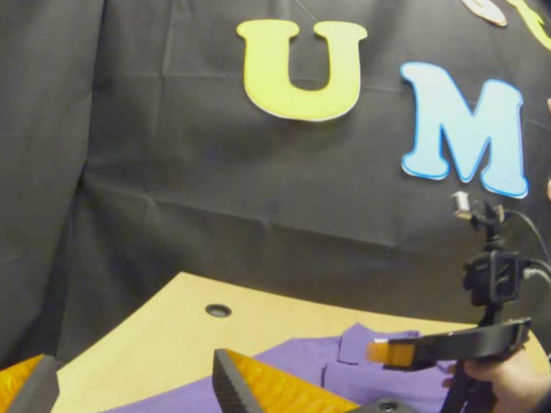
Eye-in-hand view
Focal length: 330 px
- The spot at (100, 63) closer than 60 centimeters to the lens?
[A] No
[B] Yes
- A
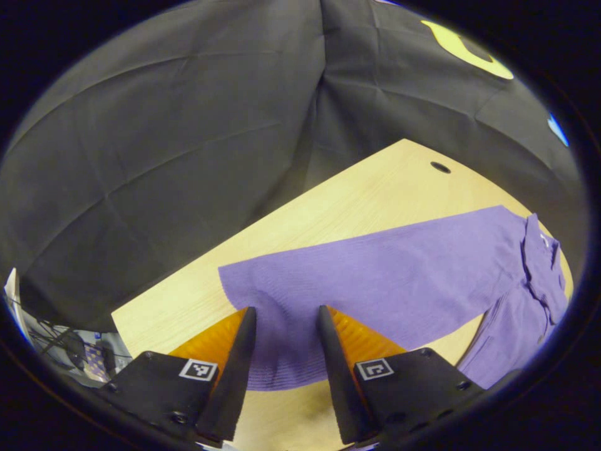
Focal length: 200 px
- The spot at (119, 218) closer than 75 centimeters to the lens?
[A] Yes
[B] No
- A
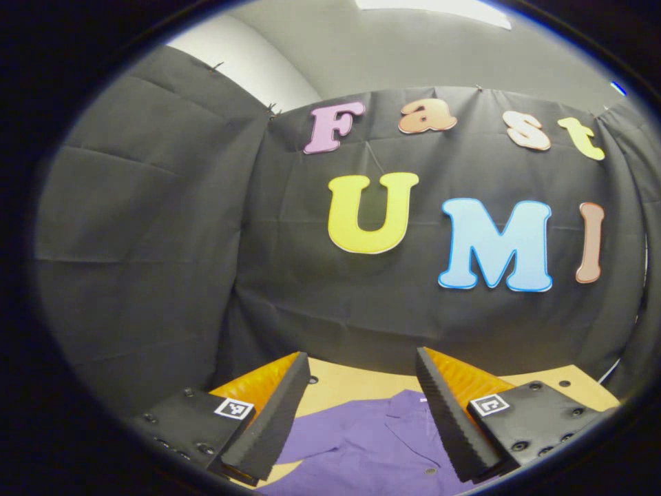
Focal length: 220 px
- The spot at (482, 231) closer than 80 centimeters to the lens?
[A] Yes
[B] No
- A
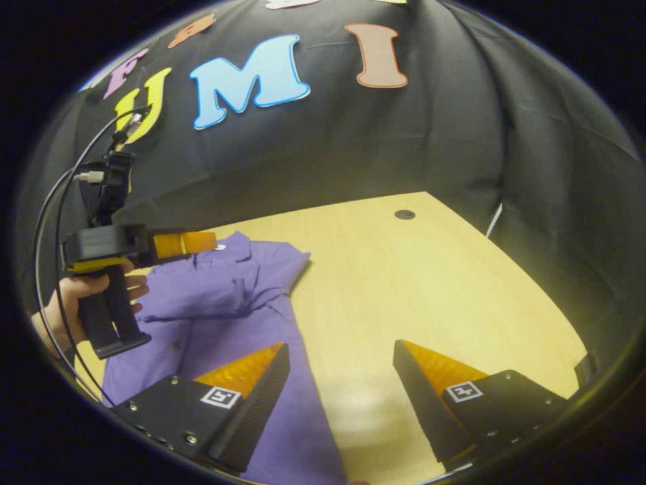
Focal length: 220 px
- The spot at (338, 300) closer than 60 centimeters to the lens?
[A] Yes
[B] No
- A
